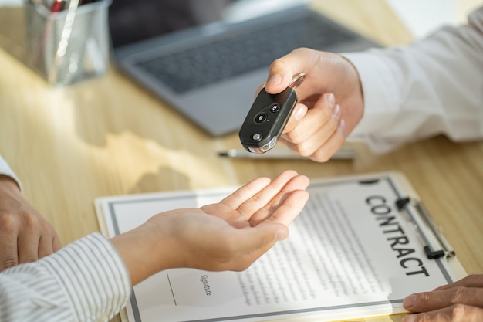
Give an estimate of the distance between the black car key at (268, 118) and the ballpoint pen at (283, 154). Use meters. 0.186 metres
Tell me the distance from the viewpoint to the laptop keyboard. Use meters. 1.223 metres
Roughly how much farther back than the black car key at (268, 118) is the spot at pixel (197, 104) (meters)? 0.232 metres
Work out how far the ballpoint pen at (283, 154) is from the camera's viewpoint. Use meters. 1.078 metres
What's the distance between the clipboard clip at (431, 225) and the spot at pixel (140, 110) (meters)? 0.345 metres
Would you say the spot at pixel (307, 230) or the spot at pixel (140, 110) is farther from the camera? the spot at pixel (140, 110)
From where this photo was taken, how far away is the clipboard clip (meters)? 0.971 metres
